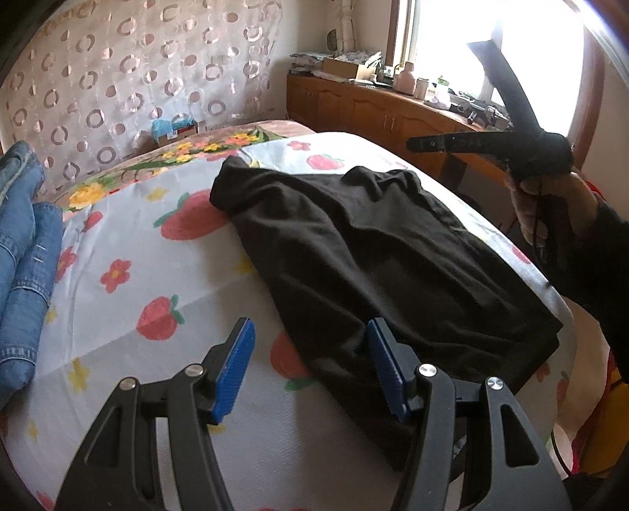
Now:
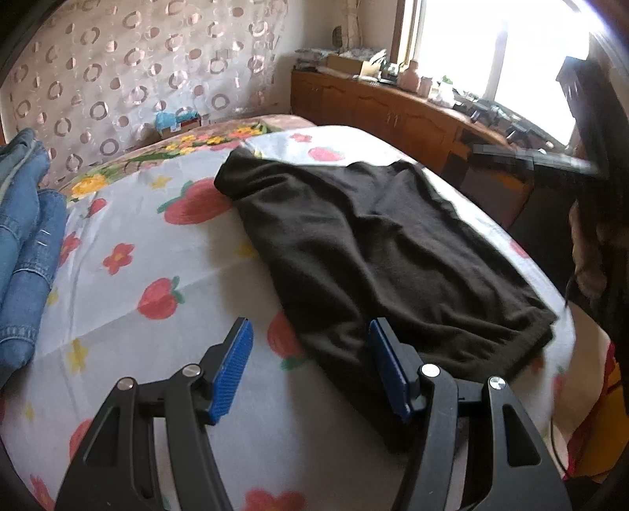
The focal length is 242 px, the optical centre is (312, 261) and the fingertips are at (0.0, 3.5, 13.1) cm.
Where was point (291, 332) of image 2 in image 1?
[294, 353]
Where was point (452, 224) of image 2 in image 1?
[452, 235]
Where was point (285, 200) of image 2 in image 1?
[282, 212]
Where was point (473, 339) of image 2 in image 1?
[477, 355]
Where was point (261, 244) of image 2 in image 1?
[259, 260]
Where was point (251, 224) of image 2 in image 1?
[249, 239]
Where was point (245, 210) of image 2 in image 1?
[242, 223]
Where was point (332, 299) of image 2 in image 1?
[333, 316]
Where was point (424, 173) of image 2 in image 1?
[421, 181]
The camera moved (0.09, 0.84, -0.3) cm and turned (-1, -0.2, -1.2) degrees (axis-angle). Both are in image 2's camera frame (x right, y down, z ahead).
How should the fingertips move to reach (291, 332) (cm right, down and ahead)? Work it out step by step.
Match in image 1: (294, 353)
Lens distortion: too large to triangulate
Depth ~ 13.6 cm
Right of the camera = (x - centre x) * depth / focal length = (291 - 312) * 13.6 / 242 = -1.2 cm
Down from the camera = (y - centre y) * depth / focal length = (332 - 261) * 13.6 / 242 = 4.0 cm
From the fingertips = (right, down, depth) - fingertips = (-1.2, 4.0, 13.6) - (0.0, 3.5, 13.1) = (-1.2, 0.5, 0.5) cm
Is that point where the fingertips would close? yes
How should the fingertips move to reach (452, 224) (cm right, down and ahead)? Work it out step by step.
Match in image 1: (452, 235)
Lens distortion: significant, but it mostly cancels in the depth
Without the rotation = (452, 235) rotated by (1, 0.2, 1.2) degrees = (454, 234)
Parallax in y = 234 - 224 = 10 px
Pixels from centre = 234 - 261 = -27 px
Depth = (focal length * move down - pixels from centre * move ahead) / parallax = (242 * 0.84 - (-27) * (-0.3)) / 10 = (203.28 - 8.1) / 10 = 195.18 / 10 = 19.5 cm
Right of the camera ~ 12.9 cm
Down from the camera ~ -3.4 cm
From the fingertips = (right, down, depth) - fingertips = (12.9, -3.4, 19.5) - (0.0, 3.5, 13.1) = (12.9, -6.9, 6.4) cm
Is that point where the fingertips would close? no
